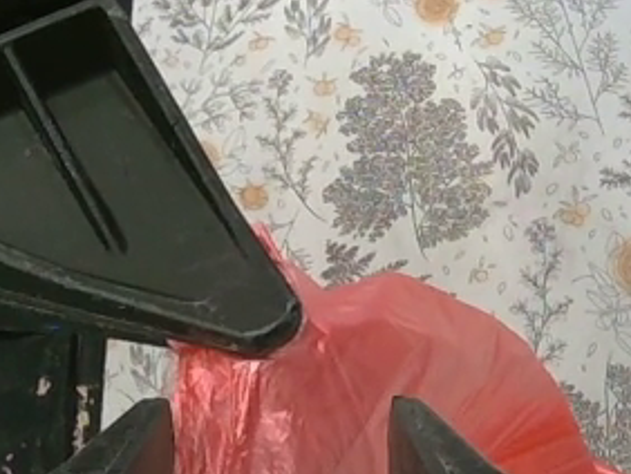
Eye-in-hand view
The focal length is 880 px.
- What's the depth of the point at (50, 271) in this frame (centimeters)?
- 15.9 centimetres
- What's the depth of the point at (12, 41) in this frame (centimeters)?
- 17.3 centimetres
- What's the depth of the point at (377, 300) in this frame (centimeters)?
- 18.3 centimetres
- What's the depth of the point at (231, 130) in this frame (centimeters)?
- 62.1 centimetres
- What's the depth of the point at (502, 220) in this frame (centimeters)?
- 54.0 centimetres
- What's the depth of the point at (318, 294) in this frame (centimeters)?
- 17.6 centimetres
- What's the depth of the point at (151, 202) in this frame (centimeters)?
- 17.0 centimetres
